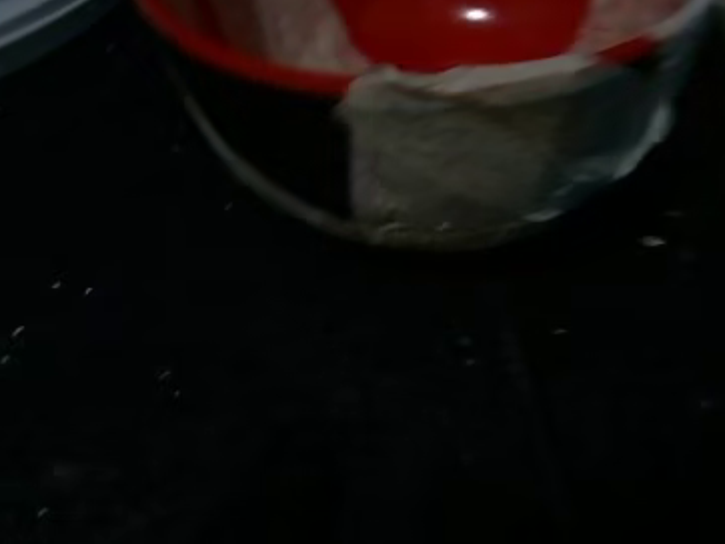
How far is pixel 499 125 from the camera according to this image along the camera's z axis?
0.14 metres

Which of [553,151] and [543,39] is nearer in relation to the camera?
[553,151]

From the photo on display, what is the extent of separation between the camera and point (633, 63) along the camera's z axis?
138mm

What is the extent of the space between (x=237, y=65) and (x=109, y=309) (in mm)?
82

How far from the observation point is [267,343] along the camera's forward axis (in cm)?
19.2

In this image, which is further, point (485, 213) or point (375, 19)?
point (375, 19)

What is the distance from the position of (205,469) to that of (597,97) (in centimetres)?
10.6

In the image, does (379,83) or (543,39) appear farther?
(543,39)

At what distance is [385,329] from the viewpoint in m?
0.19

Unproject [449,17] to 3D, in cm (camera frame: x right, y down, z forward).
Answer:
(2.5, -7.1, 23.3)

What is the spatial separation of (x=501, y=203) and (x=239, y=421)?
0.07m

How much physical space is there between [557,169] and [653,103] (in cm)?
2.2

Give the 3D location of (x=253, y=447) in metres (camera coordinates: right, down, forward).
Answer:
(-0.023, 0.037, 0.172)

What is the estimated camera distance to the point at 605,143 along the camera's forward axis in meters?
0.15

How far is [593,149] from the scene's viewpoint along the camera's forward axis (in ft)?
0.49

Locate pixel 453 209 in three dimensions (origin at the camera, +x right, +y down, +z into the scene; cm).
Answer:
(1.8, -1.2, 15.7)

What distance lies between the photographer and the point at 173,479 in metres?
0.17

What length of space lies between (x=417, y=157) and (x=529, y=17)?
0.10 m

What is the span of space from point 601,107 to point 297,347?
87 millimetres

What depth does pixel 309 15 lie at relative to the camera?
231mm

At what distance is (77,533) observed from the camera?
16.3 cm
